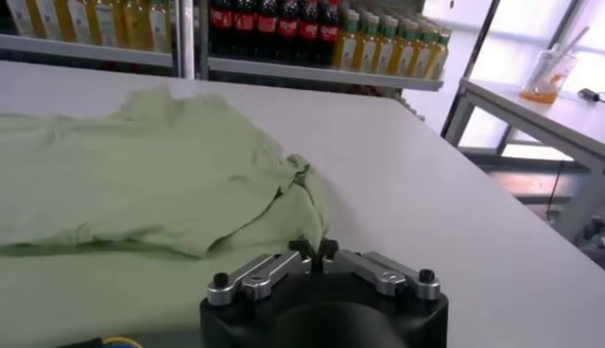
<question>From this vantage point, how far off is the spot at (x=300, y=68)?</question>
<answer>42.3 inches.</answer>
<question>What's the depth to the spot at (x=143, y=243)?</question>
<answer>9.7 inches.</answer>
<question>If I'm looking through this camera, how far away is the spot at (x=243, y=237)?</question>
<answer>10.4 inches.</answer>
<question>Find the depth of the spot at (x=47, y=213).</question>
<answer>9.9 inches.</answer>
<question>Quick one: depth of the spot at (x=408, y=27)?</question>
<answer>43.2 inches.</answer>
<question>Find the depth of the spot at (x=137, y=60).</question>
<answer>38.2 inches.</answer>
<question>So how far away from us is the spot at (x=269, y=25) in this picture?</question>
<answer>39.9 inches.</answer>
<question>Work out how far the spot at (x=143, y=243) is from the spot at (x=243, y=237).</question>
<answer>3.1 inches.</answer>
